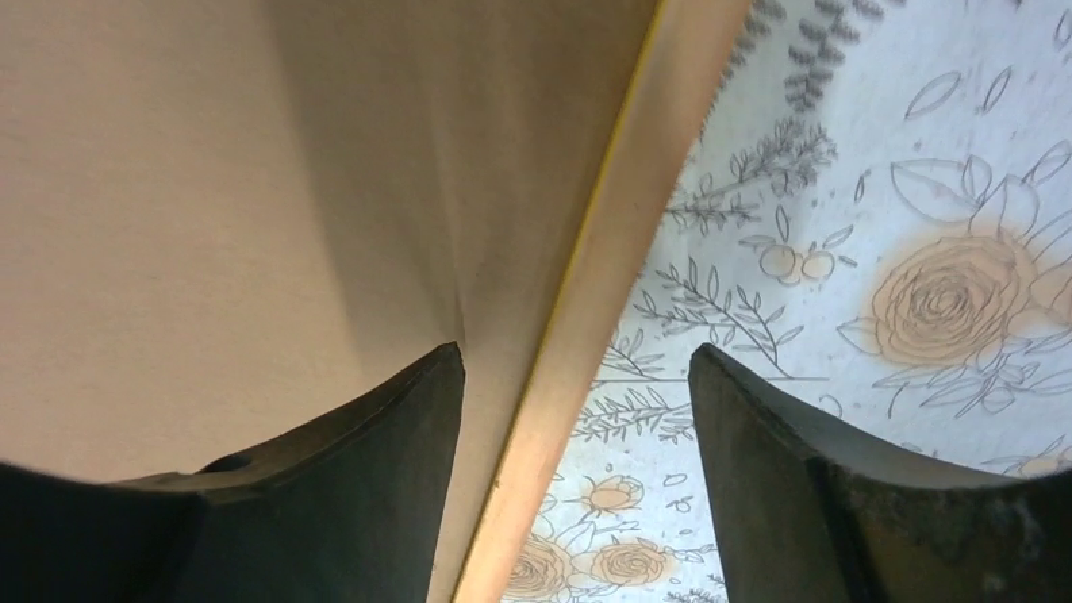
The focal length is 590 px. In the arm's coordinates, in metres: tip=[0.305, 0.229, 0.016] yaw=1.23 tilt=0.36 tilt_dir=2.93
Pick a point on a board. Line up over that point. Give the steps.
Board: at (269, 157)
Where the gripper would land: (576, 342)
Gap right in the image: about -0.069 m
Gap up in the image: about 0.050 m
Image right, in the arm's axes = (cos(yaw), sin(yaw)) = (cos(1.23), sin(1.23)) = (0.334, 0.942)
Image up, in the arm's axes = (-sin(yaw), cos(yaw)) = (-0.942, 0.334)
Move = gap right * image right + gap up * image up = -0.069 * (0.334, 0.942) + 0.050 * (-0.942, 0.334) = (-0.070, -0.048) m
Goal = tip + move = (0.305, 0.229) + (-0.070, -0.048) = (0.235, 0.181) m
Distance to move = sqrt((-0.070)^2 + (-0.048)^2) = 0.085 m
Lined up before moving (within 0.02 m)? 0.085 >= 0.02, so no
